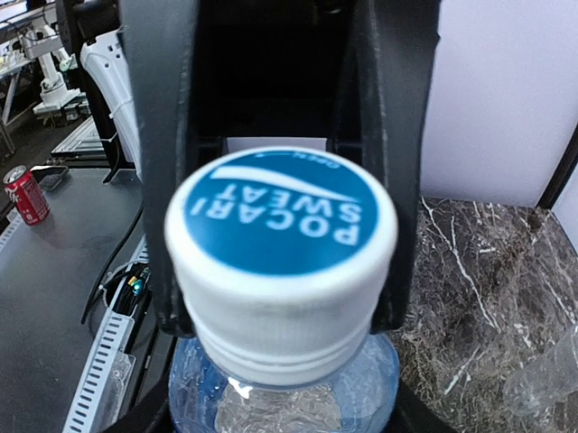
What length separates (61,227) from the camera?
0.493 metres

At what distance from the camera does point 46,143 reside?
2.326 m

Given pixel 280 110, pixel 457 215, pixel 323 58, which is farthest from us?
pixel 457 215

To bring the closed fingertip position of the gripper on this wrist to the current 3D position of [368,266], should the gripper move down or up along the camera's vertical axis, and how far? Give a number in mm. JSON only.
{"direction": "up", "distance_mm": 46}

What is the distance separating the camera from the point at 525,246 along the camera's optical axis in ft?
1.473

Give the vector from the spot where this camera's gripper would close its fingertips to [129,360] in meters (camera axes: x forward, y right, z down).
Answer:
(0.233, -0.189, 0.127)

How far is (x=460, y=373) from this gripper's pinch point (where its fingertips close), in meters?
0.341

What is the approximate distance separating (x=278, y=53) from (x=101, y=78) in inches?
12.92

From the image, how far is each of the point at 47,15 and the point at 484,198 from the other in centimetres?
106.0

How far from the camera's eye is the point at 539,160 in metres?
0.502

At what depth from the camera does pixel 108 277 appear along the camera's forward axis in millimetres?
417

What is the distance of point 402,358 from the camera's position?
1.081 ft

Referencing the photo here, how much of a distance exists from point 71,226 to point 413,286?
0.597 m

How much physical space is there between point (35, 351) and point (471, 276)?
662mm

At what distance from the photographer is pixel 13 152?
228.4 centimetres

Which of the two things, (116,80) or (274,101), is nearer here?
(274,101)

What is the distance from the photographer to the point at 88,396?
0.935 ft

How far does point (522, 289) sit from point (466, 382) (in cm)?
20.5

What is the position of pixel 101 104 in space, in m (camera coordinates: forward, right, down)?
(0.514, -0.353, -0.224)

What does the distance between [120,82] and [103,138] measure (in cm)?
32.2

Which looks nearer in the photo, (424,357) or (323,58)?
(323,58)

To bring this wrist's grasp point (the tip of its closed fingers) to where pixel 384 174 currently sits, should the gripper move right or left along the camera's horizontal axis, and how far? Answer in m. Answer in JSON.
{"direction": "right", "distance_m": 0.018}

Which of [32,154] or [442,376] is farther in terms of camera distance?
[32,154]

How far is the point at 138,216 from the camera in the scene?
0.512 metres

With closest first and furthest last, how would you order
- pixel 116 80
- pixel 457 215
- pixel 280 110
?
pixel 280 110 → pixel 116 80 → pixel 457 215

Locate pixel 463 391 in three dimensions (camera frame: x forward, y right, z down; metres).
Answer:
(0.289, 0.223, 0.213)

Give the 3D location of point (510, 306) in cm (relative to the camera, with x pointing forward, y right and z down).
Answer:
(36.7, 35.0, 13.5)
